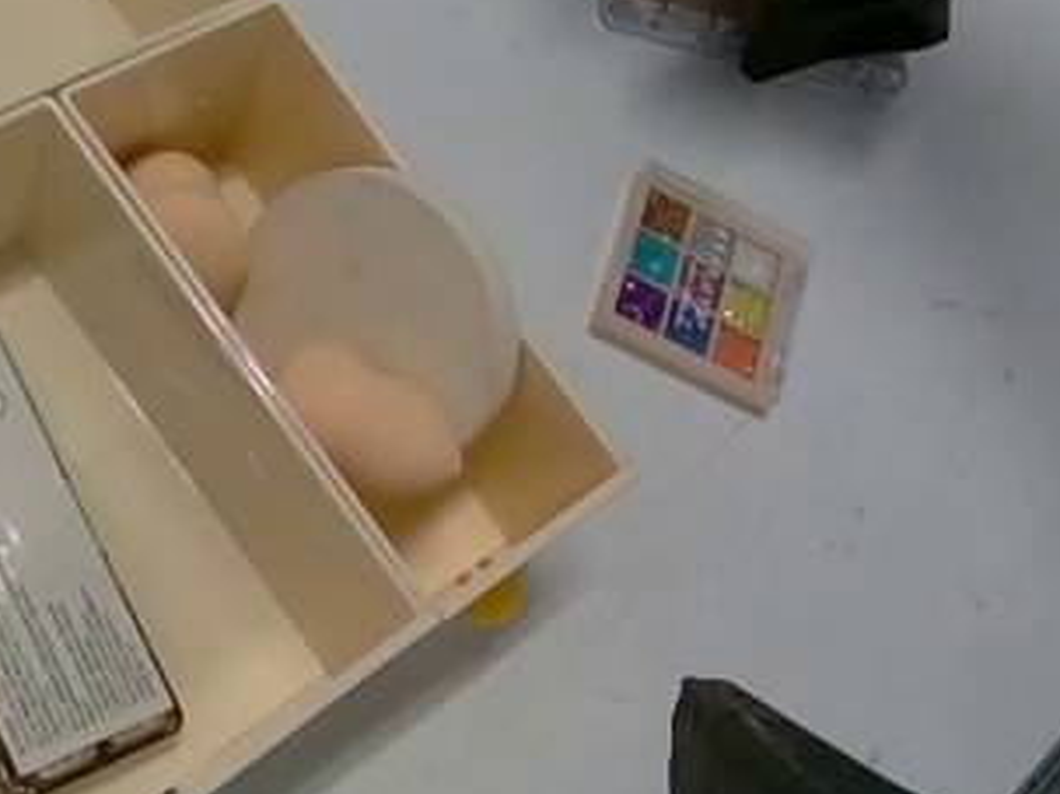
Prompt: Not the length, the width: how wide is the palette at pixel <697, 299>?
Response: 7.1 centimeters

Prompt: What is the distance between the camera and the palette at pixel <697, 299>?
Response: 47.9 centimeters

